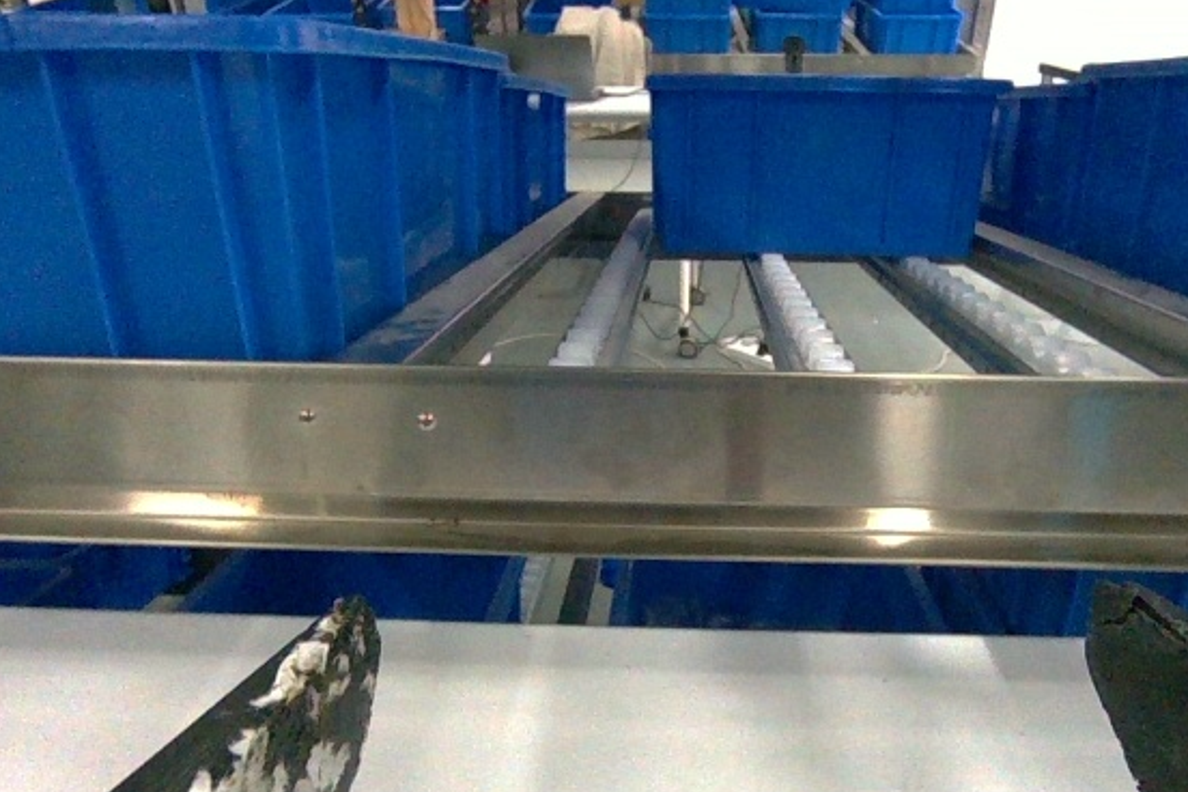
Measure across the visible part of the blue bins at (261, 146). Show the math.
Physical size ~ 14.8 cm
Edge pixels: (259, 358), (263, 18)
Size in pixels = sqrt((263 - 259)**2 + (358 - 18)**2) = 340 px
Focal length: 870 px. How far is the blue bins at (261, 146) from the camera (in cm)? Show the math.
Depth = focal length * physical size / size in pixels = 870 * 14.8 / 340 = 37.9 cm
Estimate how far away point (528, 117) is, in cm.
88.6
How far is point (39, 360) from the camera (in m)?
0.390
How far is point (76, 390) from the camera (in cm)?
39.5
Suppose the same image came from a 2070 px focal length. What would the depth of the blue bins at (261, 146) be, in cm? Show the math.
Depth = focal length * physical size / size in pixels = 2070 * 14.8 / 340 = 90.1 cm
